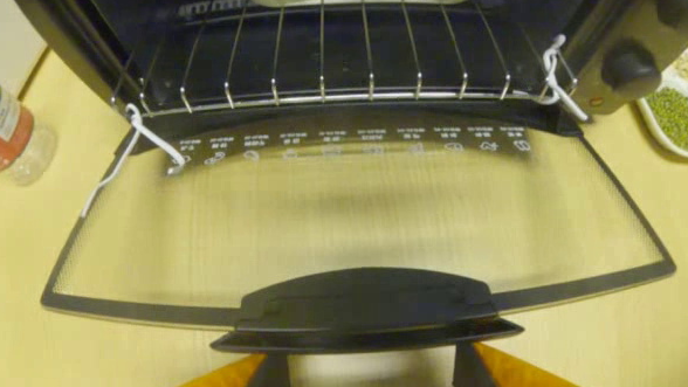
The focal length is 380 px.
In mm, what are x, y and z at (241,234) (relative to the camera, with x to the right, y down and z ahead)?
(-57, 26, 200)

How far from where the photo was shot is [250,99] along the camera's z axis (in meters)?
0.19

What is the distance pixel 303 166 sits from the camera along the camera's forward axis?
21.3cm

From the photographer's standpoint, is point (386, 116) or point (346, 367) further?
point (386, 116)

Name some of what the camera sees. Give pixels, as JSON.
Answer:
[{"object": "wire rack", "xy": [339, 57]}]

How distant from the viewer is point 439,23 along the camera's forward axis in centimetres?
19.1

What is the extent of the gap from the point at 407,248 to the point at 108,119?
0.24 m

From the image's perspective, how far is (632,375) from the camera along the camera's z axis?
15.6cm

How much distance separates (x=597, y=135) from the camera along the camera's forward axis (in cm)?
21.9

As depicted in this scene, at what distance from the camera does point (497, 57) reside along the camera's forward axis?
18.4 cm

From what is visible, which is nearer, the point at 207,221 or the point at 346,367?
the point at 346,367

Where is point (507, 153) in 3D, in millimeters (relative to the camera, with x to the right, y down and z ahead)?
(99, -27, 211)

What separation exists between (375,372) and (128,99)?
0.684 ft

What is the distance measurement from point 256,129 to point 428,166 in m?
0.10

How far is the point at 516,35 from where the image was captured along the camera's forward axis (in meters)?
0.18

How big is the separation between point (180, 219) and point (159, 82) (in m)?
0.09

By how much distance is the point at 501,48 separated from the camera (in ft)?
0.60
